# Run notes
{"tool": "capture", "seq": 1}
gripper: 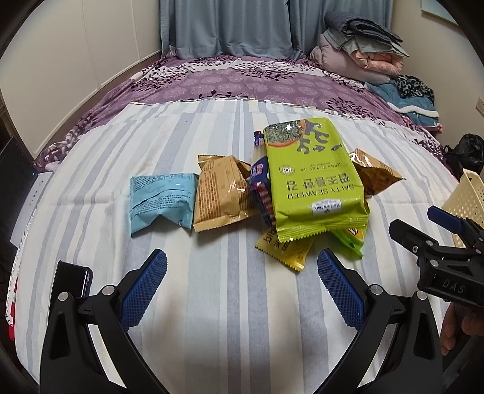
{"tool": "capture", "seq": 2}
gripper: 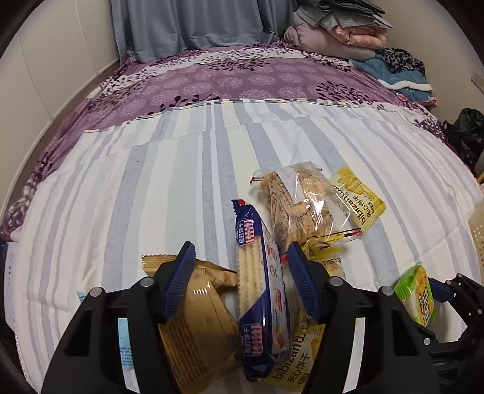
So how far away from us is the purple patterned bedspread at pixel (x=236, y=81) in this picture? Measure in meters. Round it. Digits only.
0.54
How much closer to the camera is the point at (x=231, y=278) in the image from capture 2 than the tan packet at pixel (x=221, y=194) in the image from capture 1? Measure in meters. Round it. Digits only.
0.07
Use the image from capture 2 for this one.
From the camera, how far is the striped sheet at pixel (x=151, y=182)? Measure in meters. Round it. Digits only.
0.22
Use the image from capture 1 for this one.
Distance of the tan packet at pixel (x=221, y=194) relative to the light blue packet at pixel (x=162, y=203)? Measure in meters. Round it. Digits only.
0.07
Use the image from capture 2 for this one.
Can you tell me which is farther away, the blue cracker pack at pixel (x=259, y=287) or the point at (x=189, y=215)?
point at (x=189, y=215)
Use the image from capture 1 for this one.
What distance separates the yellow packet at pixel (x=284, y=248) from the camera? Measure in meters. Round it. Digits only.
0.18
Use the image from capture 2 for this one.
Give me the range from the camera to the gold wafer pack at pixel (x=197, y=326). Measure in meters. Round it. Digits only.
0.08
